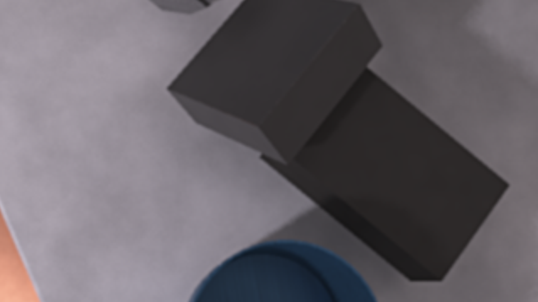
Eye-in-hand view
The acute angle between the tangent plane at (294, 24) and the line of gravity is 41°.
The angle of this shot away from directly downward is 14°.
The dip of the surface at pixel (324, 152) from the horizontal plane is 0°.
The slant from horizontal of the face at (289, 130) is 41°.
